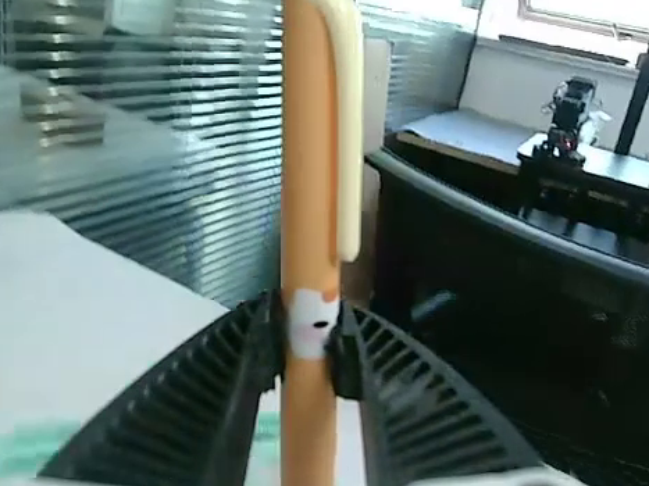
Query: Now determine: point (409, 222) or the pen at (313, 156), which is farther from the camera?
Result: point (409, 222)
Query: whether point (532, 183) is farther from the viewer than point (67, 114)
Answer yes or no.
Result: Yes.
Query: Out of point (129, 436) and point (0, 293), which one is the farther away?
Result: point (0, 293)
Query: Report the point-to-point distance between point (409, 222) and point (67, 114). Use mm. Digits only.
Result: 500
